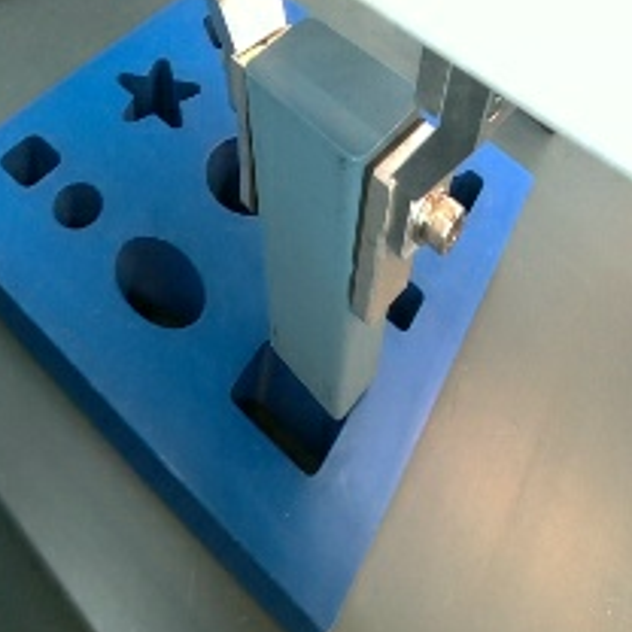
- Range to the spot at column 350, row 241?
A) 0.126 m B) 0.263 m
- A) 0.126 m
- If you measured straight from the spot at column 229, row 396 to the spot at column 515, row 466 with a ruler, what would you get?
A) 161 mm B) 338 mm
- A) 161 mm
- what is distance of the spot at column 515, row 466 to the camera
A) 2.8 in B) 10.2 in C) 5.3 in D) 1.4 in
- B) 10.2 in
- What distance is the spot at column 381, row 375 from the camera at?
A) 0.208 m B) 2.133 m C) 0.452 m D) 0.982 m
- A) 0.208 m
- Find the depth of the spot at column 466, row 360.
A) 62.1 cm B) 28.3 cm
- B) 28.3 cm
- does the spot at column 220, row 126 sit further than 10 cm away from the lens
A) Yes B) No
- A) Yes
